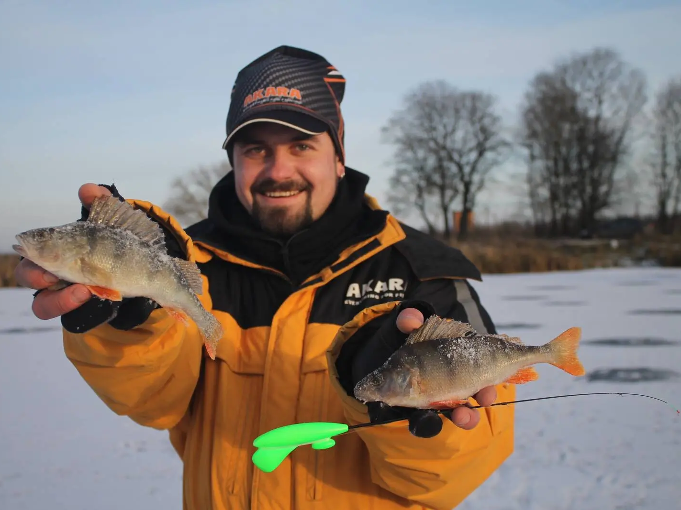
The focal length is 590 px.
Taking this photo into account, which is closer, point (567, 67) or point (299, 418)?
point (299, 418)

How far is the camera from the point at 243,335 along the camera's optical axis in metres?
2.69

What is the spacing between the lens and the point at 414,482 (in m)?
2.15

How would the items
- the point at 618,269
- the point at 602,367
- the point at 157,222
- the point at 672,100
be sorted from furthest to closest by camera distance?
1. the point at 672,100
2. the point at 618,269
3. the point at 602,367
4. the point at 157,222

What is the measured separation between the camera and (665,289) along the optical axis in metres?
13.7

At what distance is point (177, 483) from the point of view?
4316mm

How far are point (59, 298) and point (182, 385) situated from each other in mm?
896

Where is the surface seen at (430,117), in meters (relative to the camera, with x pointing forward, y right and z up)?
(41.00, 6.23, 9.53)

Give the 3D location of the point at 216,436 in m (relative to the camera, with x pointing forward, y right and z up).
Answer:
(2.52, -0.53, -0.78)

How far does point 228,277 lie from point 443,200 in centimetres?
3855

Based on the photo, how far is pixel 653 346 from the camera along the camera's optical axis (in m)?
7.79

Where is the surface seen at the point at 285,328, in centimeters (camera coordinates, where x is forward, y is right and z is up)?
(257, -24, -32)

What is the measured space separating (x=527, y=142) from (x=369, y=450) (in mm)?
40162

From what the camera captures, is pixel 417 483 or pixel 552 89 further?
pixel 552 89

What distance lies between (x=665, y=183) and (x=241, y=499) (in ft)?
135

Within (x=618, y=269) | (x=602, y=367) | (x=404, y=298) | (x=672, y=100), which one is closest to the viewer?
(x=404, y=298)

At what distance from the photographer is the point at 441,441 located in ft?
6.54

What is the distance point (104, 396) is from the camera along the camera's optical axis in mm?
2370

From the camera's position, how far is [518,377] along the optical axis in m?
2.04

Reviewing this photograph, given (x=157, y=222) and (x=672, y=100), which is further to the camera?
(x=672, y=100)

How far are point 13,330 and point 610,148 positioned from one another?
37.1m

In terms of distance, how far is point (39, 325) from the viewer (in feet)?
33.9

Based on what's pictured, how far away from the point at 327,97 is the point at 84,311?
182cm
